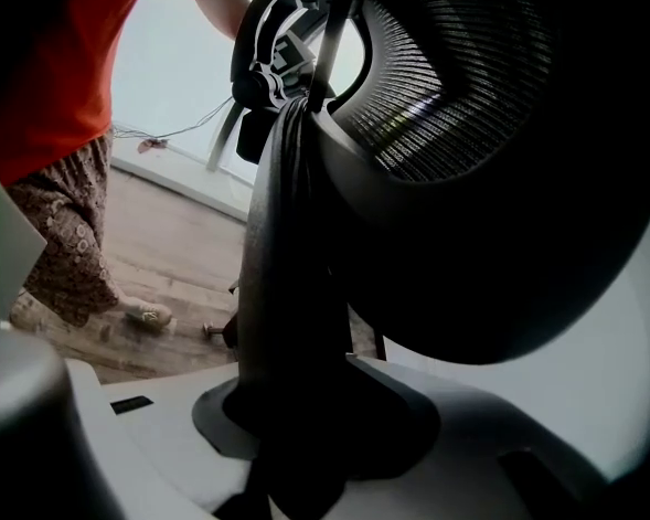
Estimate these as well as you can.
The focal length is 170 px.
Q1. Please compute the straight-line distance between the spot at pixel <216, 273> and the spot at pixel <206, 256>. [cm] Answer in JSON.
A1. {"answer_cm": 12.5}

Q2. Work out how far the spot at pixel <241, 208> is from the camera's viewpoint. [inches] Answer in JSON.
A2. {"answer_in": 46.0}

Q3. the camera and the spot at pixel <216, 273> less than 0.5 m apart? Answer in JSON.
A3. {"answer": false}

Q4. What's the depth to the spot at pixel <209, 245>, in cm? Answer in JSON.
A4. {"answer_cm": 94.7}

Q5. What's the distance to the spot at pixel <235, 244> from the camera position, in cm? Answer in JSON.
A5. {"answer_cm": 110.3}

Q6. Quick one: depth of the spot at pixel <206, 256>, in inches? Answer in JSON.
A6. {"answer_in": 35.6}

